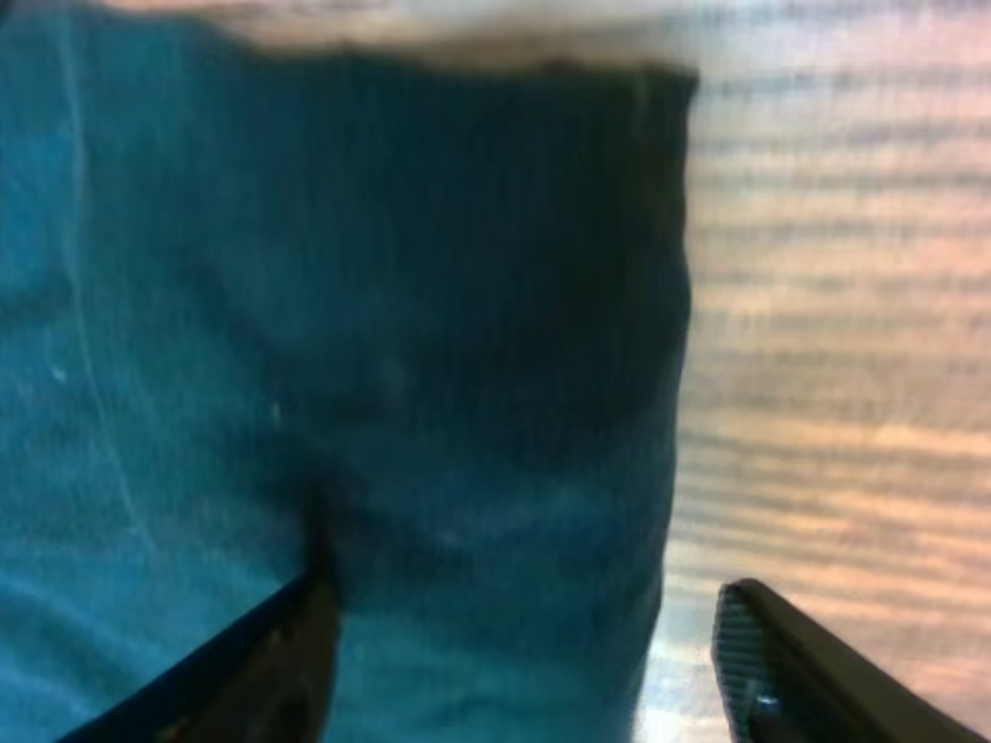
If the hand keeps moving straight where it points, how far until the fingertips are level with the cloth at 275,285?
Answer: 5.9 cm.
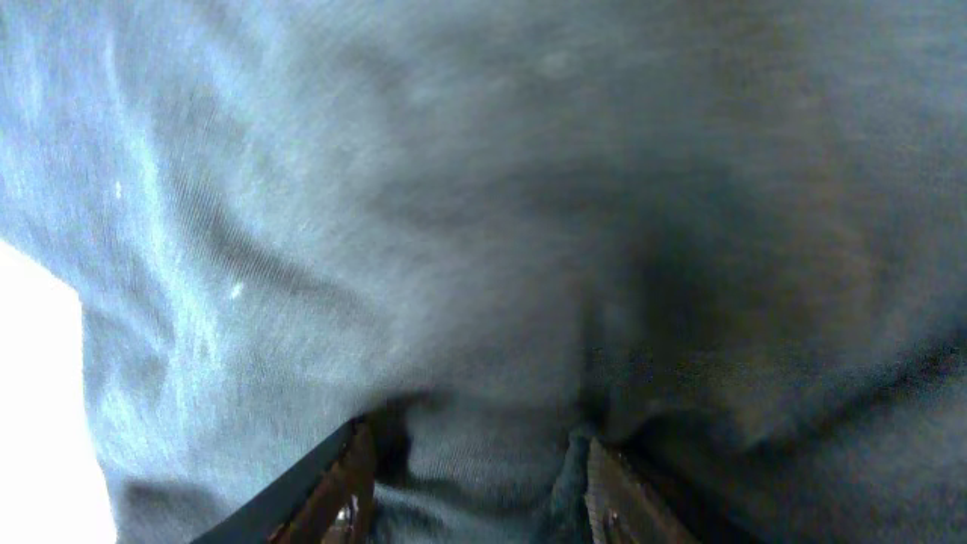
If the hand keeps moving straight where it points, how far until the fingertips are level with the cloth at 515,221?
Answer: 0.6 cm.
